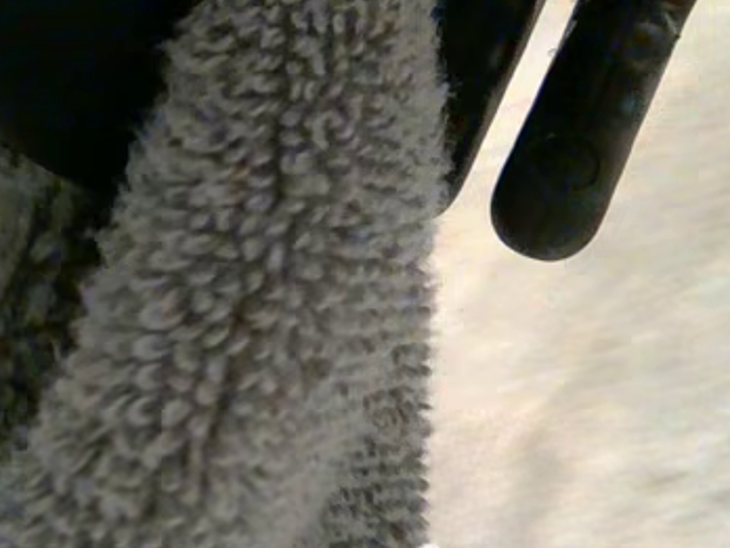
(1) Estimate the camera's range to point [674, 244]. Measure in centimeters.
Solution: Maybe 59.1 centimeters.
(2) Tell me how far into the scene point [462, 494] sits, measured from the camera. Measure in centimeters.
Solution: I'd estimate 64.3 centimeters.
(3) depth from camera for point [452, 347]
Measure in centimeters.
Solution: 65.9 centimeters or so.
